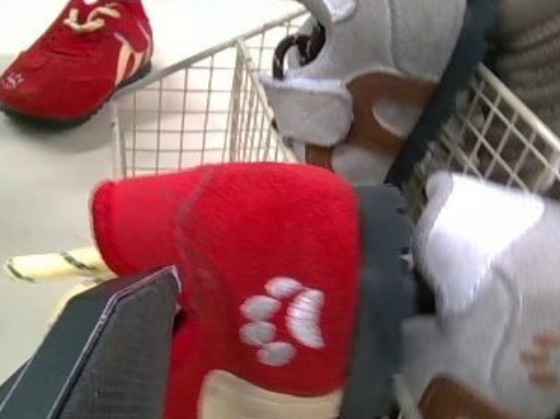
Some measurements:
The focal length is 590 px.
Input: depth of the point at (334, 21)
Answer in inches. Return JSON.
Output: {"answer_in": 7.5}
Input: Quick one: depth of the point at (470, 217)? Answer in inches. Return JSON.
Output: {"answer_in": 5.1}
Input: Tell me how far into the scene the point at (424, 338) sits, measured from the camera. Answer in inches. Return JSON.
Output: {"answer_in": 5.3}
